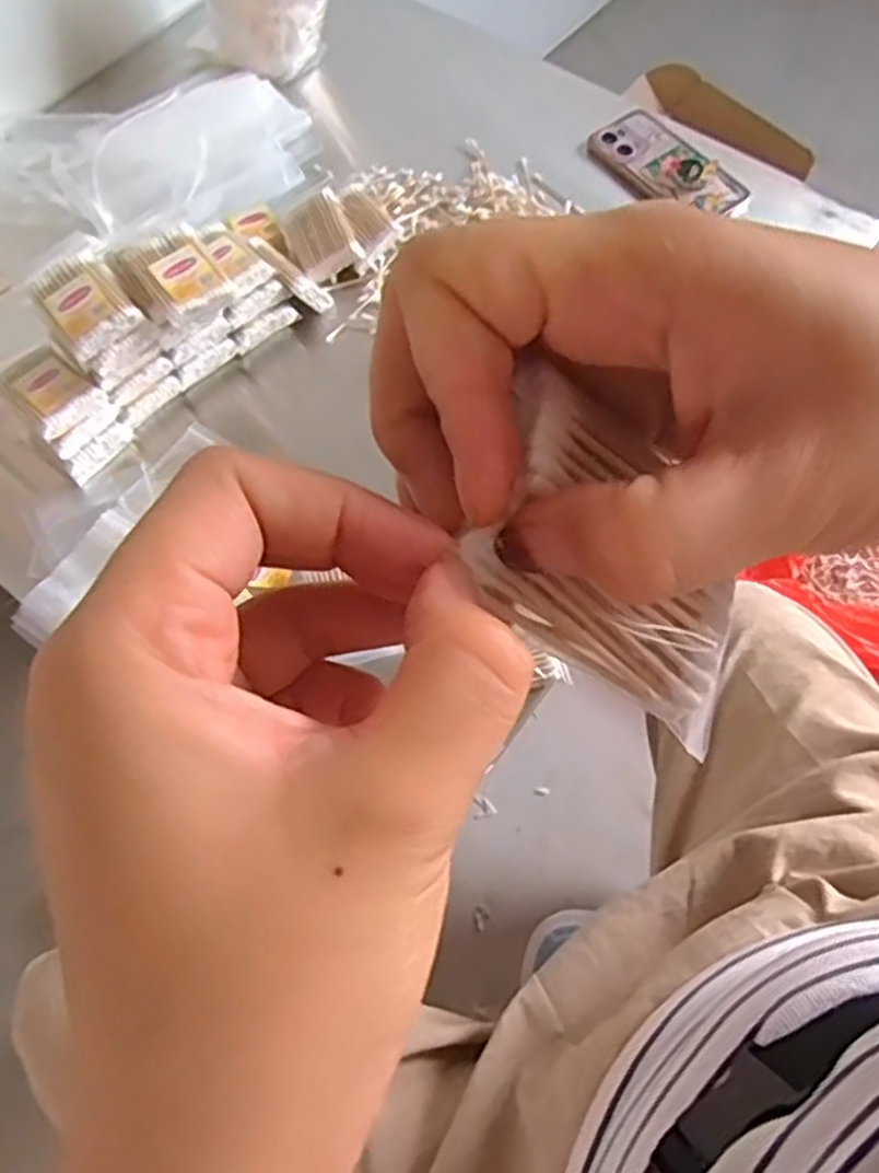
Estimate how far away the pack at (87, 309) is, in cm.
62.5
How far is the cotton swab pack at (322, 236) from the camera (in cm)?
77.4
